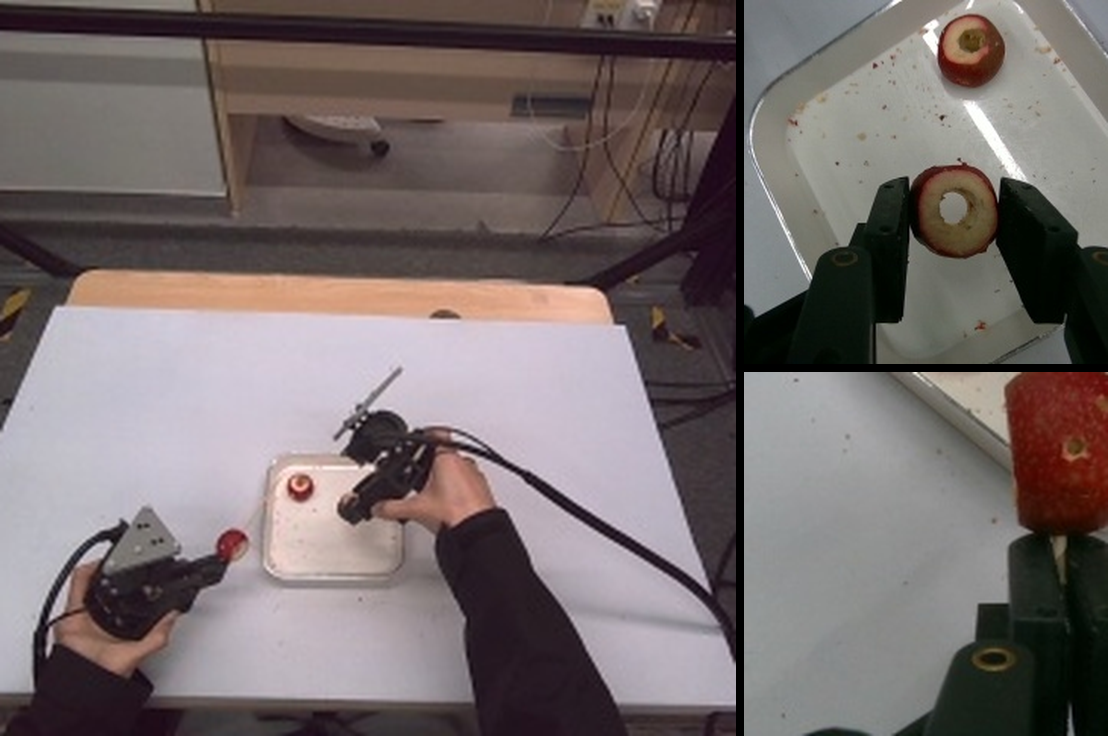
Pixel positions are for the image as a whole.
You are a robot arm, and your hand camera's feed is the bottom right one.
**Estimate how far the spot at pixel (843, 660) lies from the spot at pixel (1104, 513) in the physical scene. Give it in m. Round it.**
0.08 m

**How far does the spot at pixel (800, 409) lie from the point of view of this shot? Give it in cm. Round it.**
19 cm

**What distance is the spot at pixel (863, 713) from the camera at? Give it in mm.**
130 mm

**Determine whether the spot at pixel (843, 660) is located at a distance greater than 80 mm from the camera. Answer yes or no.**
yes

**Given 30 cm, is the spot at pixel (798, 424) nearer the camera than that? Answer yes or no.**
yes

